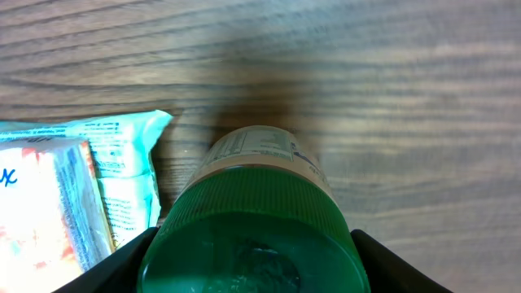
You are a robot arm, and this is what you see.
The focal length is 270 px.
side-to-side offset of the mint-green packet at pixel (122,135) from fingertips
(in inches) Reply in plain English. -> I need to move sideways to line up with the mint-green packet at pixel (122,135), and the move is 2.5 inches left.
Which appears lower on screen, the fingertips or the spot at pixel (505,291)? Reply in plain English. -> The spot at pixel (505,291) is lower in the image.
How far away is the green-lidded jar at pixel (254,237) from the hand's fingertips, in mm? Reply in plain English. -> The straight-line distance between the gripper tips and the green-lidded jar at pixel (254,237) is 34 millimetres.
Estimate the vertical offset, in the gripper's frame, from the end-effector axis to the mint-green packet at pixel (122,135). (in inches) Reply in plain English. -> In the gripper frame, the vertical correction needed to align with the mint-green packet at pixel (122,135) is 0.9 inches up.
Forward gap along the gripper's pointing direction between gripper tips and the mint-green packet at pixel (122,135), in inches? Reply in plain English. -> The gripper's remaining advance to be level with the mint-green packet at pixel (122,135) is 1.6 inches.
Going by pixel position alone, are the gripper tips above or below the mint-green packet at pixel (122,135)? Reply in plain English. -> The gripper tips appear below the mint-green packet at pixel (122,135) in the picture.
